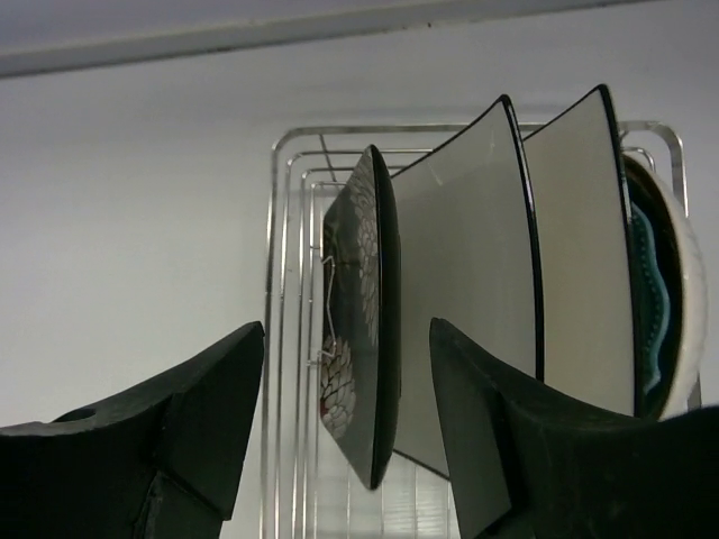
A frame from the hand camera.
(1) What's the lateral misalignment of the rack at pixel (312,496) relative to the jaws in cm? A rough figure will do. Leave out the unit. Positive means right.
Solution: -4
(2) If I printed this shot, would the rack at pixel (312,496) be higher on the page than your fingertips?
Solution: no
